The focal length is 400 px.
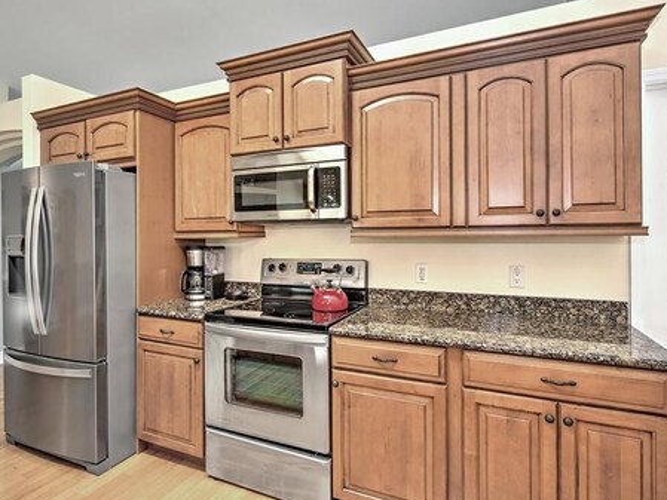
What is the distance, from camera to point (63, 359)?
242 centimetres

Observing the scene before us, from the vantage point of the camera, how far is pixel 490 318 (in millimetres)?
2110

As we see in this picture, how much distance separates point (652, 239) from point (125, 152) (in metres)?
3.06

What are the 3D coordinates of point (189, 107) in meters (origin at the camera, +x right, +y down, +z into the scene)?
(-0.98, -0.98, 2.72)

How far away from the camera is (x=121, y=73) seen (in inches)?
155

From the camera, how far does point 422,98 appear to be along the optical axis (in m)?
2.04

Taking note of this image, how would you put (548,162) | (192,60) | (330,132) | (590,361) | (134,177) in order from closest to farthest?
(590,361) < (548,162) < (330,132) < (134,177) < (192,60)

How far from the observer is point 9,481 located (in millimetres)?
2300

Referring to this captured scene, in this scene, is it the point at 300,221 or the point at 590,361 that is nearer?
the point at 590,361

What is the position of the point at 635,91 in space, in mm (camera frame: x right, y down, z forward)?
(1264, -668, 1672)

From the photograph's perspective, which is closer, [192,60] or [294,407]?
[294,407]

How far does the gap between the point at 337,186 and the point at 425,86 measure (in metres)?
0.68

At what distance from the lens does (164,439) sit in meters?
2.46

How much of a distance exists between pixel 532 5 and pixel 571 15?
0.97 metres

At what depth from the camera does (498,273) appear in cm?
224

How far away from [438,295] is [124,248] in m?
1.93

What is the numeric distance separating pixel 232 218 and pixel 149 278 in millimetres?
715

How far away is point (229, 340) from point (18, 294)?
1.52m

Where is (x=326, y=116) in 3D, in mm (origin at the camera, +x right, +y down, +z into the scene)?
(-41, -730, 2172)

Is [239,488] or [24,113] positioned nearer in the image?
[239,488]

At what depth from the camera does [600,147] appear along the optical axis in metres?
1.73

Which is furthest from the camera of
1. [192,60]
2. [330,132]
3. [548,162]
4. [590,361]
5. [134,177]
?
[192,60]

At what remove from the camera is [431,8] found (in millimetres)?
2889
